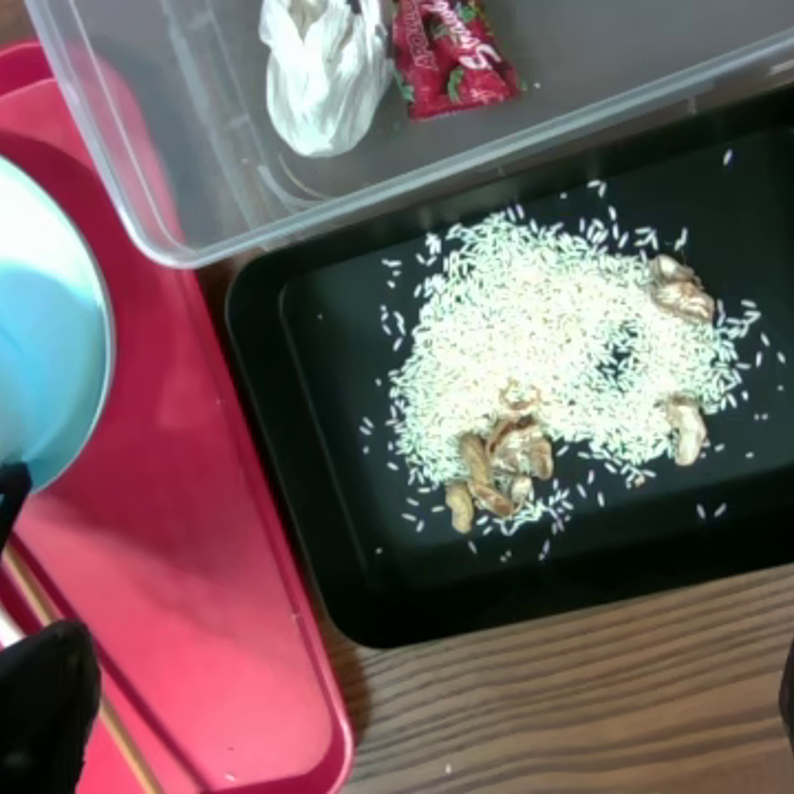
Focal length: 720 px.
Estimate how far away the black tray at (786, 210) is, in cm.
32.4
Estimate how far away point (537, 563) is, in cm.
35.0
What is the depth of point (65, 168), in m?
0.344
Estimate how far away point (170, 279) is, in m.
0.346
